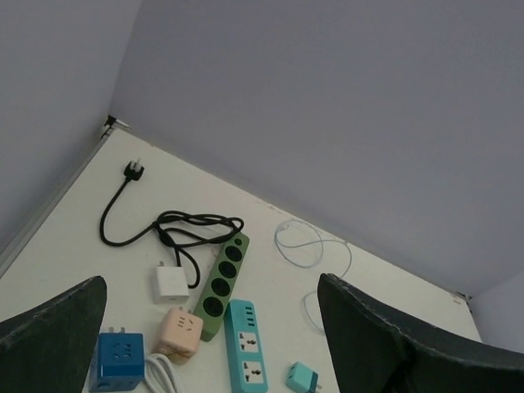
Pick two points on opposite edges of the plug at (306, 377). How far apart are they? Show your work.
Real span ≈ 4.5 cm
Opposite edges: (297, 392), (312, 370)
Span in pixels = √((312 − 297)² + (392 − 370)²) = 27 px
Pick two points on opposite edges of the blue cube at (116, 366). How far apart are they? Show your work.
Real span ≈ 7.5 cm
Opposite edges: (116, 333), (116, 390)
Span in pixels = 390 − 333 = 57 px
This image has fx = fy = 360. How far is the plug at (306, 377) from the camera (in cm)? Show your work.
Distance = focal length × real span / span in pixels = 360 × 4.5 / 27 = 60.0 cm
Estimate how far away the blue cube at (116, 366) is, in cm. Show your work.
Distance = focal length × real span / span in pixels = 360 × 7.5 / 57 = 47.4 cm
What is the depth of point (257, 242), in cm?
80.8
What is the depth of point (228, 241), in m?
0.727
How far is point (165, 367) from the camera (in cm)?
51.1
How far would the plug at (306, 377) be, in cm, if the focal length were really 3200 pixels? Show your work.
Distance = focal length × real span / span in pixels = 3200 × 4.5 / 27 = 533.3 cm
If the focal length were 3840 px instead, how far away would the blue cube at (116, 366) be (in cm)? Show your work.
Distance = focal length × real span / span in pixels = 3840 × 7.5 / 57 = 505.3 cm
